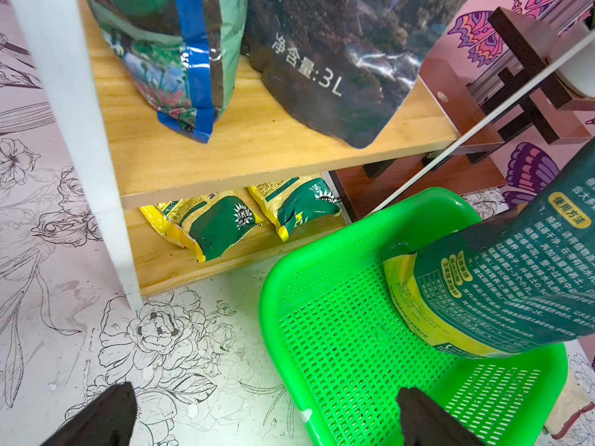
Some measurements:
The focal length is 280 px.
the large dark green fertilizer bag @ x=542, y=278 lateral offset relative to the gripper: right by 23.3 cm
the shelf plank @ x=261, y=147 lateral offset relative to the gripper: left by 0.3 cm
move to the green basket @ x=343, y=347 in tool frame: right by 10.0 cm, down by 18.4 cm and forward by 20.1 cm
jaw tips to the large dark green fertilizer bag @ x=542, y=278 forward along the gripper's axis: 13.4 cm
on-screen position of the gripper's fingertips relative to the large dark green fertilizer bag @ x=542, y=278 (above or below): below
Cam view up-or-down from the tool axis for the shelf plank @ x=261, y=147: up
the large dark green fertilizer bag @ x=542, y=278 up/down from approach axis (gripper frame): down by 4.2 cm
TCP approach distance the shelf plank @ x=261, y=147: 10.8 cm
